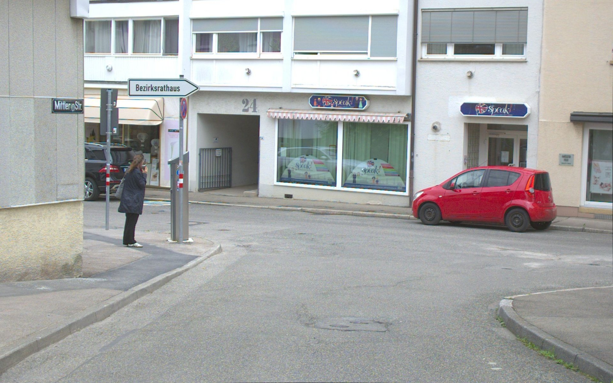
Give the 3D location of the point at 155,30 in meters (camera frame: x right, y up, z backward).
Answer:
(-5.08, 5.33, -37.33)

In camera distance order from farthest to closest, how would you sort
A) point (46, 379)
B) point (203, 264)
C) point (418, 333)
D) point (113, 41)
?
point (113, 41), point (203, 264), point (418, 333), point (46, 379)

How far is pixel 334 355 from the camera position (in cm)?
959

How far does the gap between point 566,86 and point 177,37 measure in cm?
1363

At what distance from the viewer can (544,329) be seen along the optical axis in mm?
11354

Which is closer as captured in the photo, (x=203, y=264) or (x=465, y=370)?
(x=465, y=370)

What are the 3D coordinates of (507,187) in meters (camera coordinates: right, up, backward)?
(5.02, 0.01, -27.08)

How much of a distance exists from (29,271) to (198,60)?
2341 centimetres

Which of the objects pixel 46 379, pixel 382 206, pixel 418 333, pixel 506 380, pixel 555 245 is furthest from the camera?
pixel 382 206

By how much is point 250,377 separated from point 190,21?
28.6m

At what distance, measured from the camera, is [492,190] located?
2692 centimetres

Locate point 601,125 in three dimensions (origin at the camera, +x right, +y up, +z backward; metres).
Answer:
(7.90, 1.63, -29.13)

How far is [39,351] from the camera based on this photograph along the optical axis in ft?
29.3

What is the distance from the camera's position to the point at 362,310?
13.1 m

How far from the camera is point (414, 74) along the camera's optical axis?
31.4 meters

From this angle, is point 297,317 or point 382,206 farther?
point 382,206

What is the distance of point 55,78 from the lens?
13030 mm

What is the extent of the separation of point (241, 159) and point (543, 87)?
39.4ft

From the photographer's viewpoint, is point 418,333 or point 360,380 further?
point 418,333

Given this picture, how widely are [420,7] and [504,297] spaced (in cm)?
1708

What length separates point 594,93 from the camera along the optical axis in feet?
95.3

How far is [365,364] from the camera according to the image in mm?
9119

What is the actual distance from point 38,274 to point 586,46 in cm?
1988
